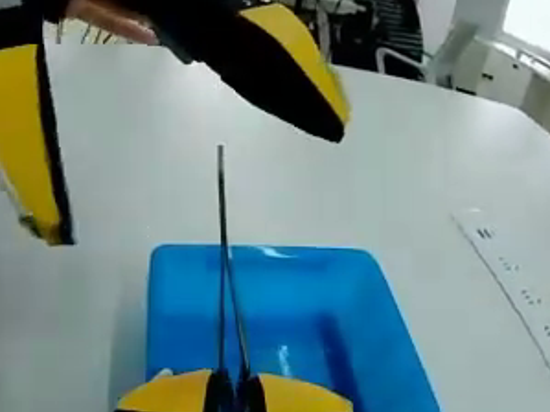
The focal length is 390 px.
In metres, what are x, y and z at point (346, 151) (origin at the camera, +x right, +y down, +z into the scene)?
(0.081, -0.061, 0.431)

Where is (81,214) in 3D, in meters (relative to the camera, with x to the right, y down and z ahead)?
(-0.143, 0.007, 0.264)

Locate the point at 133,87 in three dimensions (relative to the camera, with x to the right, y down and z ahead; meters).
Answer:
(-0.181, -0.154, 0.461)

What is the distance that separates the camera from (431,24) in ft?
11.95

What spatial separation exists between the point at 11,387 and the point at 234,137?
1.042 ft

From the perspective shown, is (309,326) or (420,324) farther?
(420,324)

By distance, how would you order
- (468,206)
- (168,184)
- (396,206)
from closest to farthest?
(168,184) → (396,206) → (468,206)

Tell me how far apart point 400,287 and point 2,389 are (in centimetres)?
26.7

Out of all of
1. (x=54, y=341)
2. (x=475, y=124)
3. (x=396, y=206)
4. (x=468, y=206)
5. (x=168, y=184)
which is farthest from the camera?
(x=475, y=124)

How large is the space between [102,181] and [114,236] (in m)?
0.07

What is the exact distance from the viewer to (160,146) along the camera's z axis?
0.36 metres

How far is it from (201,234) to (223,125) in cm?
18.0

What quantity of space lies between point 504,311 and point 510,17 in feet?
17.08

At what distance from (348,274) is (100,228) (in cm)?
17.3

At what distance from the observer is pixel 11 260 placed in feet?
0.70

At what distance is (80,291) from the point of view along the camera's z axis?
212mm

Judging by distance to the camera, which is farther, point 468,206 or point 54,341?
point 468,206

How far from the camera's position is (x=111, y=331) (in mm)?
197

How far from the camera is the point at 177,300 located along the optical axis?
7.91 inches

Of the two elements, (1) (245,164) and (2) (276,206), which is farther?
(1) (245,164)

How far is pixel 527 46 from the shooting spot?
13.549 feet

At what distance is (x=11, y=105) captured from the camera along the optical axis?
72 mm

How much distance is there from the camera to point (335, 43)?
87.09 inches
